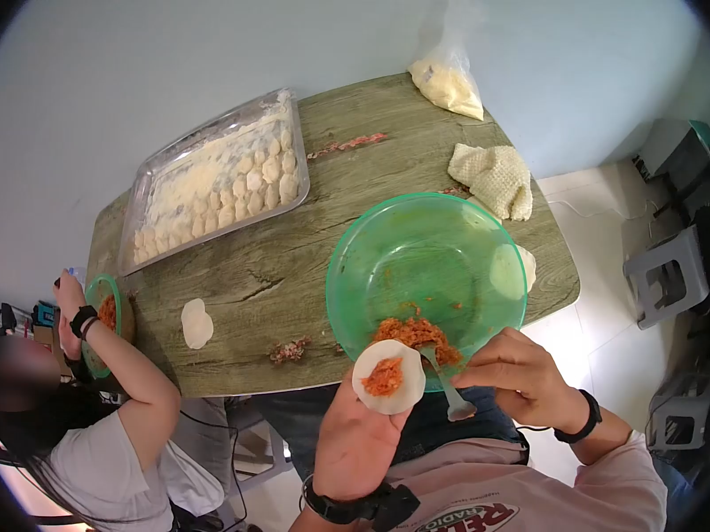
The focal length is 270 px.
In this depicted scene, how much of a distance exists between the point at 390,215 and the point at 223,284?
0.300m

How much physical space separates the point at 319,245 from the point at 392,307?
0.147 metres

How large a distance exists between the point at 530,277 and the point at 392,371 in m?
0.261

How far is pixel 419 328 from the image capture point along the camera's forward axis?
341 millimetres

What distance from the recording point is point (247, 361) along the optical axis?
38.2 centimetres

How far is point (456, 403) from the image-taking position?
22.4 centimetres

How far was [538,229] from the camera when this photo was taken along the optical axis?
0.364 metres

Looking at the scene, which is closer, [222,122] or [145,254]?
[145,254]

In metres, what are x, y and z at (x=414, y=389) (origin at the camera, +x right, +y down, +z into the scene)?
(0.054, 0.112, 0.225)

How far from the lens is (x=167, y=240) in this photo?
463 mm

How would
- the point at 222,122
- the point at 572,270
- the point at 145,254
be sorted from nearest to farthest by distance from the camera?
the point at 572,270
the point at 145,254
the point at 222,122

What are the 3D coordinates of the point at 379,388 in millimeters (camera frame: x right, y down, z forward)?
(22, 112, 230)

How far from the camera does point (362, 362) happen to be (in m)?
0.236

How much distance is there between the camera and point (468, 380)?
20.4cm

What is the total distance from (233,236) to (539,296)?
0.514 m

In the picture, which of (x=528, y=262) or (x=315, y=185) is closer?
(x=528, y=262)

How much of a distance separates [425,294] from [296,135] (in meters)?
0.350

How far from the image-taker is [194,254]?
18.22 inches

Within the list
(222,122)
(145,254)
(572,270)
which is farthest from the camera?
(222,122)

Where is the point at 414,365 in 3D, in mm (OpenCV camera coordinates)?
(54, 91, 232)

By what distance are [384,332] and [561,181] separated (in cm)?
143.3

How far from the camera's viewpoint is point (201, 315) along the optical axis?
0.418 m
